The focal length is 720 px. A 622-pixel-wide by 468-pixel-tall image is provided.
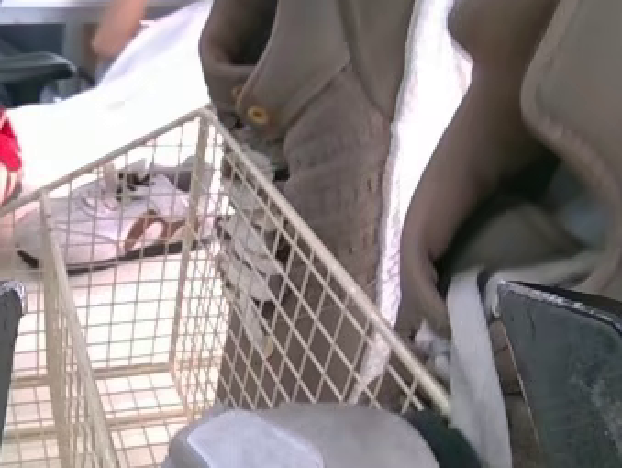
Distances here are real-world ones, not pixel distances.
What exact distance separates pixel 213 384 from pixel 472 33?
0.294m

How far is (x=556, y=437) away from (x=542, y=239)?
7.5cm

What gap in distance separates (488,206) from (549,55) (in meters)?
0.043

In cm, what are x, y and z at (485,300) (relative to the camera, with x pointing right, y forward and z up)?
(3.8, 16.4, -1.5)

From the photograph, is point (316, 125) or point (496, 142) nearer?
point (496, 142)

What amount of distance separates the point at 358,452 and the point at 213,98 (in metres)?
0.196

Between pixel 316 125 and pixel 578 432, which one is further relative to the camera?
pixel 316 125

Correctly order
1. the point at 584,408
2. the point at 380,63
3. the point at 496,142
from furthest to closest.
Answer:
1. the point at 380,63
2. the point at 496,142
3. the point at 584,408

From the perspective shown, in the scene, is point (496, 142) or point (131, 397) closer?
point (496, 142)

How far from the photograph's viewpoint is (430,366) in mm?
180

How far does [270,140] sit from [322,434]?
0.524 feet

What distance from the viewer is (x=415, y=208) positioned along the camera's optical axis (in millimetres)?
175

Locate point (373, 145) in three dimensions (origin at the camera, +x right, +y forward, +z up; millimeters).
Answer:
(21, 264, 31)

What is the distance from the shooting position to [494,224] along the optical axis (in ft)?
0.549

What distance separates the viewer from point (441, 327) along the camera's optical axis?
169 millimetres

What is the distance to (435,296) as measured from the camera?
17.1cm

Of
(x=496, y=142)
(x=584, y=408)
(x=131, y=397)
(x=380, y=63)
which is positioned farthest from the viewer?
(x=131, y=397)

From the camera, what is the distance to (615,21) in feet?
0.413

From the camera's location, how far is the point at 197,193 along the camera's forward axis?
34.6 centimetres

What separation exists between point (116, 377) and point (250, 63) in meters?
0.217

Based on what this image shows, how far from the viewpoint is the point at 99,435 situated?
19.3 cm

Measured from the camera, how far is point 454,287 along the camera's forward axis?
6.59 inches

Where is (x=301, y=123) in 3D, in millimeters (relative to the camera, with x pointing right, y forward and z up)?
(-4, 265, 40)
